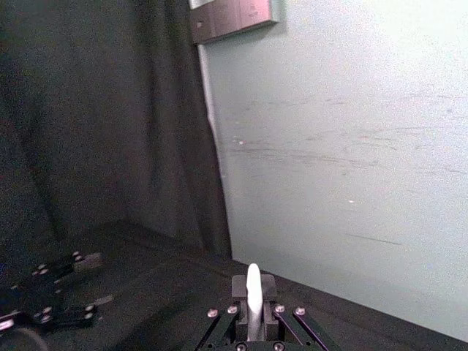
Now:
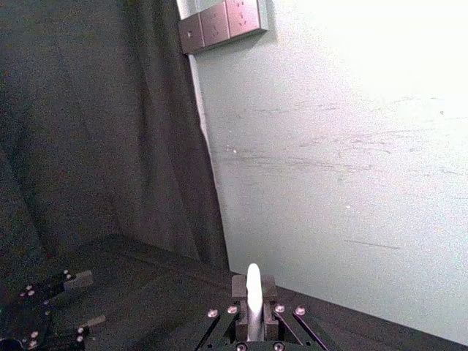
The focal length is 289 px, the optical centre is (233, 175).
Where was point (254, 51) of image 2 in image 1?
[263, 43]
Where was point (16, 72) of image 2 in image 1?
[29, 58]
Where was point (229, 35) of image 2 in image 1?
[240, 26]
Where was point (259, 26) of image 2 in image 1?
[270, 18]
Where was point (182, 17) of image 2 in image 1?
[193, 7]
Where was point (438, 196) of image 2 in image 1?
[441, 194]
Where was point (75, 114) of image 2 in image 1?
[86, 101]
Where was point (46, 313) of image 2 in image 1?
[57, 291]
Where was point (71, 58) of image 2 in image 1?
[82, 45]
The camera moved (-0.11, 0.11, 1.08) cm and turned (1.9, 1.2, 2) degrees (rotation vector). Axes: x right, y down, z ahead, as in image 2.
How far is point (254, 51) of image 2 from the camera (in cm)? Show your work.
Same point in image 1: (263, 43)
Lens distortion: small
Corrected for the turn = (263, 43) rotated by (-1.9, -1.2, -2) degrees = (252, 54)
Parallax in y = 54 - 51 = 3 px, too small to triangulate
Estimated depth ≈ 73.0 cm
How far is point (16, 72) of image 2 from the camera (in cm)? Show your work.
Same point in image 1: (29, 58)
Lens distortion: small
Corrected for the turn = (29, 58) rotated by (-1.9, -1.2, -2) degrees = (19, 75)
Parallax in x = 19 - 16 = 3 px, too small to triangulate
Estimated depth ≈ 63.9 cm
